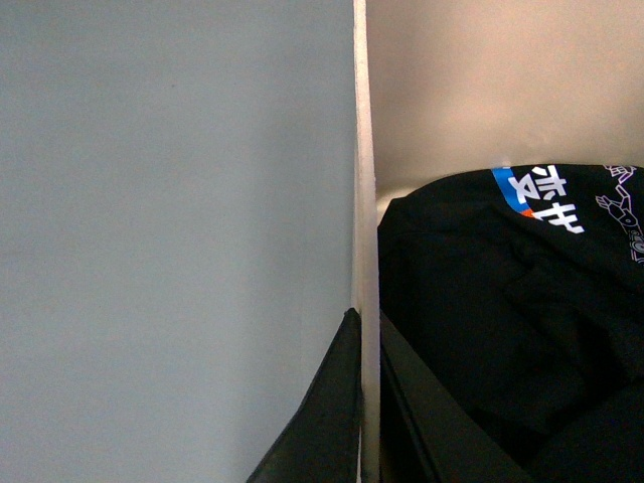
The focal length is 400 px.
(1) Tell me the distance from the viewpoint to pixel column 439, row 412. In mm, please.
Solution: 66 millimeters
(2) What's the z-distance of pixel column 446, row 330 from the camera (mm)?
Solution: 248 millimeters
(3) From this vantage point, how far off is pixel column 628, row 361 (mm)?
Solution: 221 millimeters
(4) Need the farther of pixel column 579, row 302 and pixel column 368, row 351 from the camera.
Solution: pixel column 579, row 302
